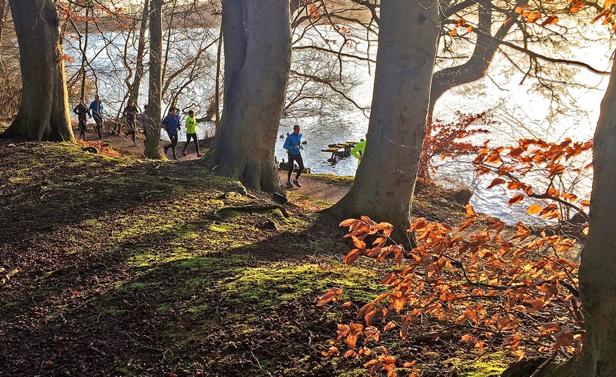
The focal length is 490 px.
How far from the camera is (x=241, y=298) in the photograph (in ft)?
13.1

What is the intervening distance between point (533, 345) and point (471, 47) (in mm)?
18055

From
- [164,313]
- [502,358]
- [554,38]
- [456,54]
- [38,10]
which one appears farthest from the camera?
[456,54]

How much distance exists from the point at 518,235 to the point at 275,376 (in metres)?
1.63

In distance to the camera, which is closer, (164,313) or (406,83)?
(164,313)

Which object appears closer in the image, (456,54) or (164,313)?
(164,313)

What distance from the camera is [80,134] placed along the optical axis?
19.2 m

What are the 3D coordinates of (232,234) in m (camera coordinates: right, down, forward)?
(-0.90, 0.56, 5.88)

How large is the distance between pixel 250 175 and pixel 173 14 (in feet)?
24.2

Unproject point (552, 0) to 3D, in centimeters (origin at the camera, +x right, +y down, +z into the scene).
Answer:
(190, -146, 379)

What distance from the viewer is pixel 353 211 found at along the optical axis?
6.88 metres

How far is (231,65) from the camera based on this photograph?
26.9 ft

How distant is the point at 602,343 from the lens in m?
1.82

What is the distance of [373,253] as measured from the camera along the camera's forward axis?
7.91 feet

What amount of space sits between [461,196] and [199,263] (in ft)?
37.5

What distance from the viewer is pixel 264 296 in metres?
3.99

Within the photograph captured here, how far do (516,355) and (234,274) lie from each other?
101 inches

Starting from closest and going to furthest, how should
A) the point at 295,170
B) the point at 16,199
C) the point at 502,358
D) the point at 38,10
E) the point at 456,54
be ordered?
the point at 502,358 → the point at 16,199 → the point at 38,10 → the point at 456,54 → the point at 295,170

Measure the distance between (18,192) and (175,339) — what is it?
13.7 ft

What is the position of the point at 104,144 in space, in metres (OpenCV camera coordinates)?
(-5.63, -1.21, 13.51)

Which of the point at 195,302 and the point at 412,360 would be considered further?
the point at 195,302

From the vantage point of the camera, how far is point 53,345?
3467 millimetres

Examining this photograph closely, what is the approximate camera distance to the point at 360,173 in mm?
6869
